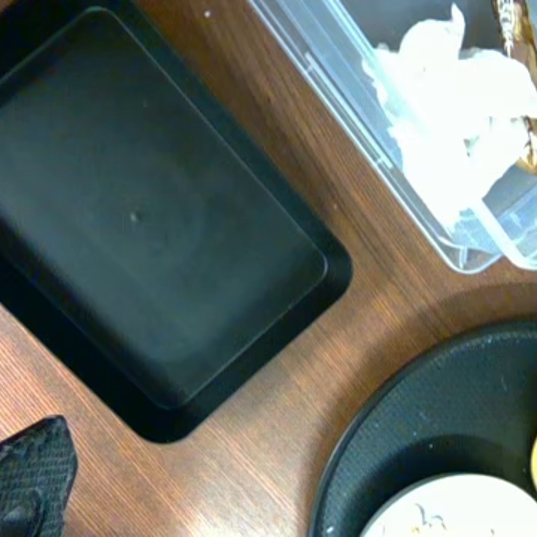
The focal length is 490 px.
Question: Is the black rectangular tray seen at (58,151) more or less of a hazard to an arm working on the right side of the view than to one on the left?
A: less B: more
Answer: A

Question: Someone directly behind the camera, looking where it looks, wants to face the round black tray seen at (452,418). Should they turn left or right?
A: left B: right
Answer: B

